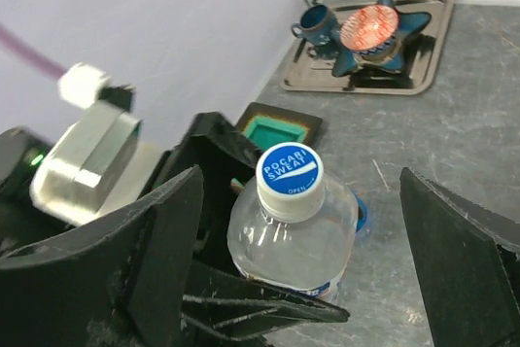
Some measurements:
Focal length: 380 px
How far forward is the blue-white label @ (290, 167), measured from the fingertips along where the gripper points? 0.6 in from the fingertips.
To get my fingers lined up with the blue-white label @ (290, 167), which way and how far do I move sideways? Looks like 0.2 in to the left.
